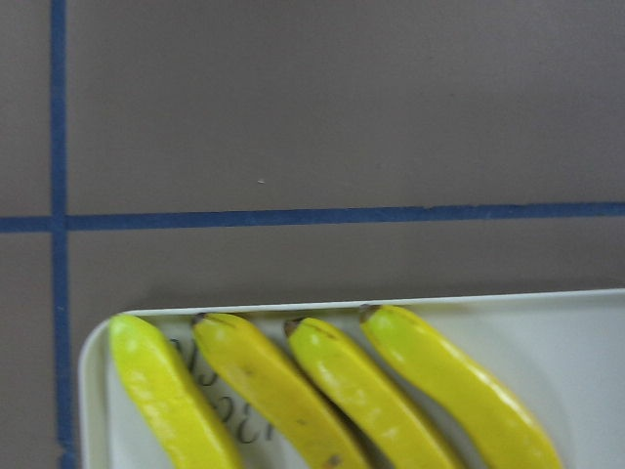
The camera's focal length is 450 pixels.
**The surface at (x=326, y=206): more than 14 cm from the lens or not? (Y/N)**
Y

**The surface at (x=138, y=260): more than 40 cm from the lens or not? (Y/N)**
N

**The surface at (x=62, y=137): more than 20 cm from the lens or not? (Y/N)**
Y

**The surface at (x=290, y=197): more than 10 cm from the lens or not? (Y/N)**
Y

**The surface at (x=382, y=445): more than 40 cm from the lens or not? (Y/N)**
N

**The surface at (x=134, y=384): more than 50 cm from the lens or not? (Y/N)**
N

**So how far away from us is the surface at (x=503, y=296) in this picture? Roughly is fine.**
29 cm

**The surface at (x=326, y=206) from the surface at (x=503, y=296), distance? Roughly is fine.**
13 cm

